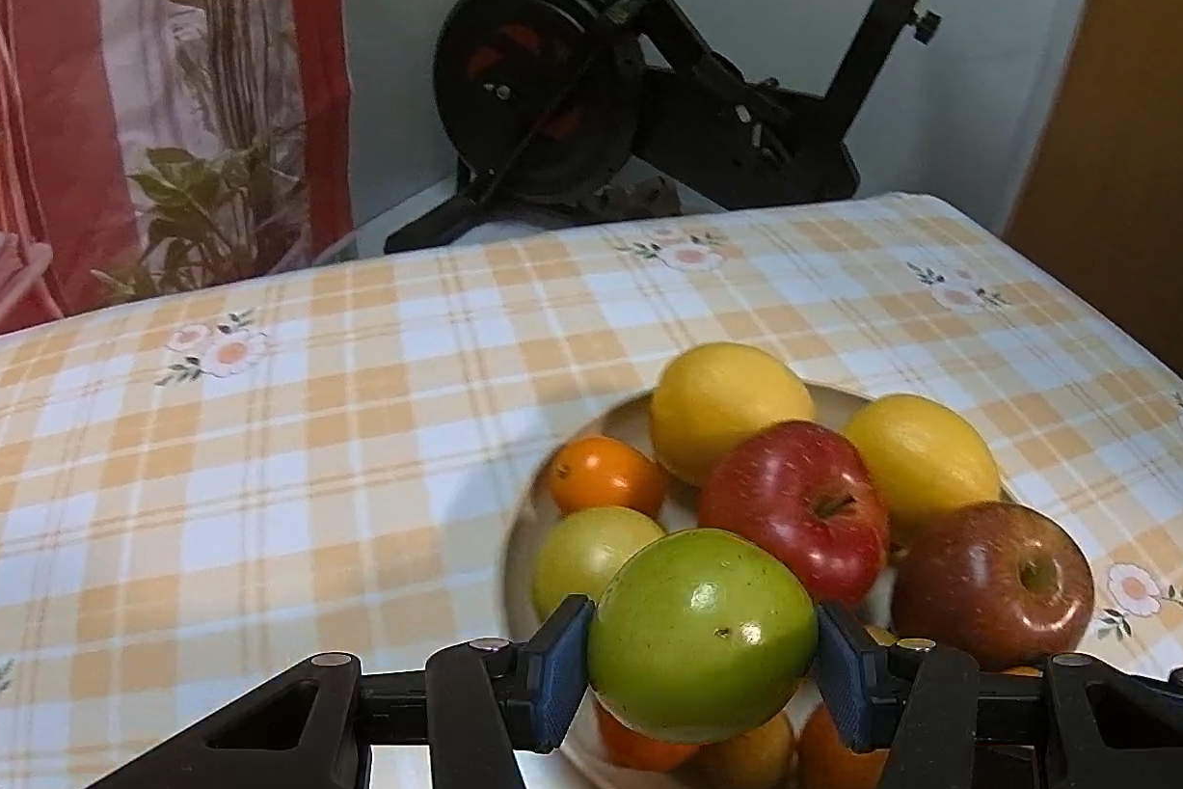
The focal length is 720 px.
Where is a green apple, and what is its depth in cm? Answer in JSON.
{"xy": [701, 636], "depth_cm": 12.0}
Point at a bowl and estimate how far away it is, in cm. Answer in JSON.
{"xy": [523, 532], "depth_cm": 22.6}
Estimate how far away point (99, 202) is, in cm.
48.2
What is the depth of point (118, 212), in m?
0.512
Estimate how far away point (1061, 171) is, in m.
0.686
